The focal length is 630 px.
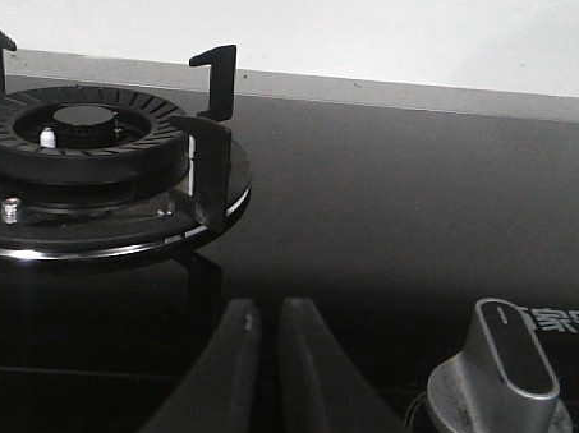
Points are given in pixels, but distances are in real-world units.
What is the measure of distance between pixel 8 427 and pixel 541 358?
15.6 cm

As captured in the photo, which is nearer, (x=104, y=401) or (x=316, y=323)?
(x=316, y=323)

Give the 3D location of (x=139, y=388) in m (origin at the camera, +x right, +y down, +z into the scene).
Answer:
(-0.049, 0.056, 0.211)

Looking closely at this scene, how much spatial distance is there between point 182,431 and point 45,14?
55.7cm

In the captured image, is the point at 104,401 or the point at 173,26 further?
the point at 173,26

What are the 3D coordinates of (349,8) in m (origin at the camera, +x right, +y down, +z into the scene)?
(0.055, -0.189, 0.562)

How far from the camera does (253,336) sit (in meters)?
0.100

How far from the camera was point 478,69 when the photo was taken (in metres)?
0.597

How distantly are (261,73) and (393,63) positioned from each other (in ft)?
0.410

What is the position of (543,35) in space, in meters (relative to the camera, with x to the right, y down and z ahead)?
(0.236, -0.169, 0.583)

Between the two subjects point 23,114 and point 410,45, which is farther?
point 410,45

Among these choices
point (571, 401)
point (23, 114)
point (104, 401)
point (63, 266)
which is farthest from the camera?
point (23, 114)

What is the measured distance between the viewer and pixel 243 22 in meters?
0.563

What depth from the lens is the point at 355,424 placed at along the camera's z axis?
77 mm

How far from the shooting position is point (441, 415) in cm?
20.0

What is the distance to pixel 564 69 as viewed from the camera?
0.601 m

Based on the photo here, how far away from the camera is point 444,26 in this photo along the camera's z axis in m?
0.575

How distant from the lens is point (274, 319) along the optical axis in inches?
9.87

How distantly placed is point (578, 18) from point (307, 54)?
9.83 inches

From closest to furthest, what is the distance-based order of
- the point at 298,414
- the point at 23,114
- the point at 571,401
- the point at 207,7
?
the point at 298,414 → the point at 571,401 → the point at 23,114 → the point at 207,7

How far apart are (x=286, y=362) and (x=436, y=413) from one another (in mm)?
115

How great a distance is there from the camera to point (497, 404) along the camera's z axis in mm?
183

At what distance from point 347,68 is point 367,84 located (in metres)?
0.027
